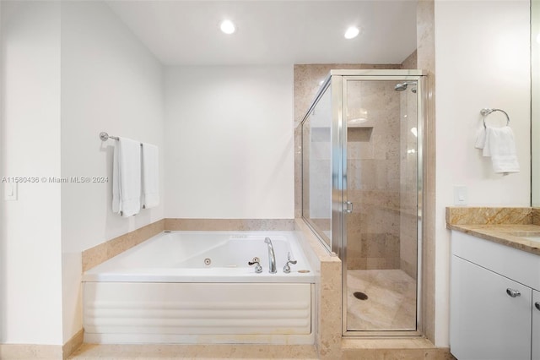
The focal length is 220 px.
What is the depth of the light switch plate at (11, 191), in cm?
129.7
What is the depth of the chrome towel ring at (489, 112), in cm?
129.7
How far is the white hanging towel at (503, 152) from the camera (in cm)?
124.5
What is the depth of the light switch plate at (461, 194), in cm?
130.6
